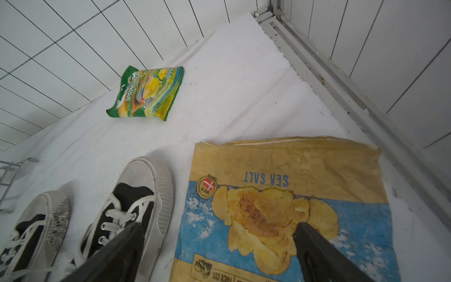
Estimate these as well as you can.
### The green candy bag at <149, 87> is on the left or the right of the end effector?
left

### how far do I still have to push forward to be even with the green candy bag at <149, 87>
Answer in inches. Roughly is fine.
12 in

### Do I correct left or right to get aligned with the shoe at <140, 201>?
left

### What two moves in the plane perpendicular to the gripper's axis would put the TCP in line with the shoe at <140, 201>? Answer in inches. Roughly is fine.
4 in to the left, then 3 in down

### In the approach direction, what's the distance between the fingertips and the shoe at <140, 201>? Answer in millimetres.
89 mm

